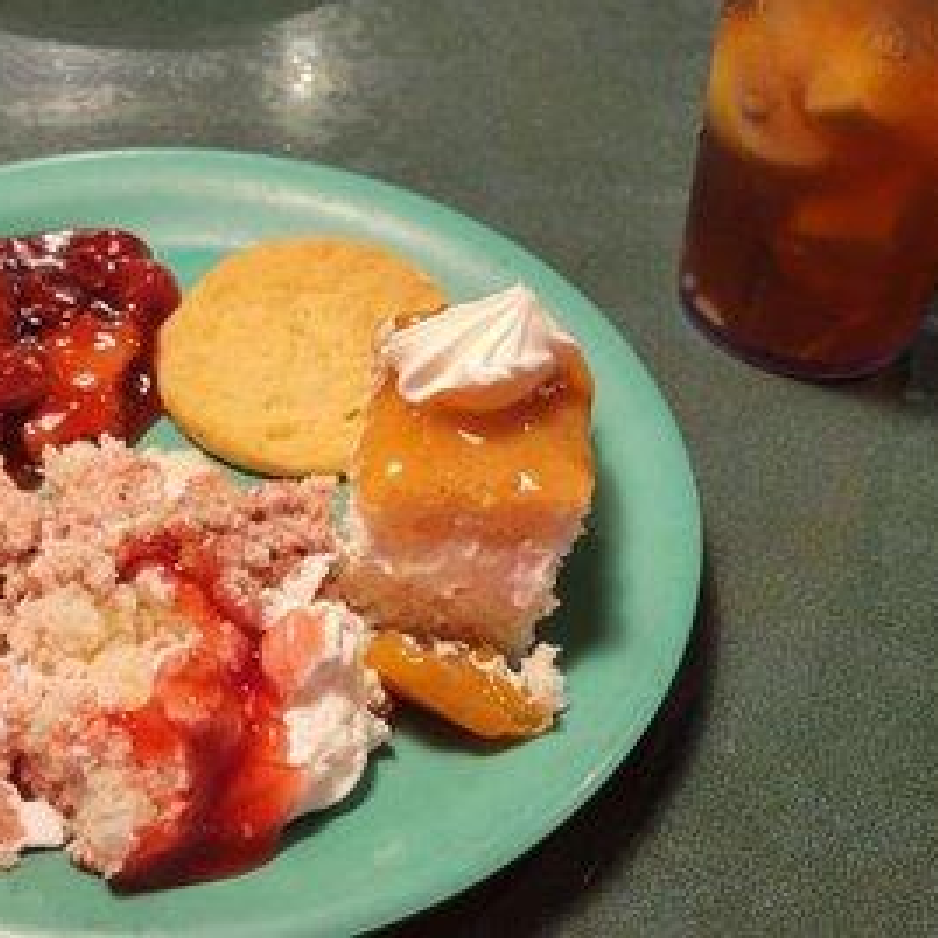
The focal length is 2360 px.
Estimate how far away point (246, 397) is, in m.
0.599
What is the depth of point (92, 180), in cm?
64.3
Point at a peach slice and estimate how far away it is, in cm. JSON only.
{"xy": [456, 684], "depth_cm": 52.1}
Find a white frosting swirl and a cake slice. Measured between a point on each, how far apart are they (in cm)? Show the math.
White frosting swirl: pixel (477, 355), depth ≈ 52.8 cm
Cake slice: pixel (470, 474), depth ≈ 52.3 cm
Difference in the image plane ≈ 2.7 cm
Depth difference = 52.8 - 52.3 = 0.5 cm
Straight-line distance = sqrt(difference in the image plane^2 + depth difference^2) = sqrt(2.7^2 + 0.5^2) = 2.7 cm
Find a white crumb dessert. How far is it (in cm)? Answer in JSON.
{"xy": [92, 666], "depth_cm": 51.6}
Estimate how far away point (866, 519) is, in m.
0.614
